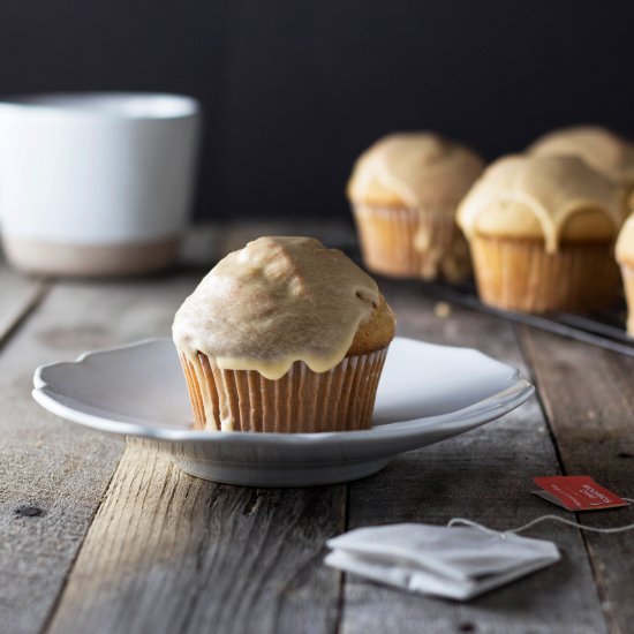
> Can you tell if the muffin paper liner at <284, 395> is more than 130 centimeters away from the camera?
No
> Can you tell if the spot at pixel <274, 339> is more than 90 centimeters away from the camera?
No
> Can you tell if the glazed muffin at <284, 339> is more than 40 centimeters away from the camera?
Yes
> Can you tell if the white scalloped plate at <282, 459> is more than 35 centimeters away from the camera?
Yes
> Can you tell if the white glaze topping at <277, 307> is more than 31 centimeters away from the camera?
Yes
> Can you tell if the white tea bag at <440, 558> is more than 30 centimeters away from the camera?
Yes
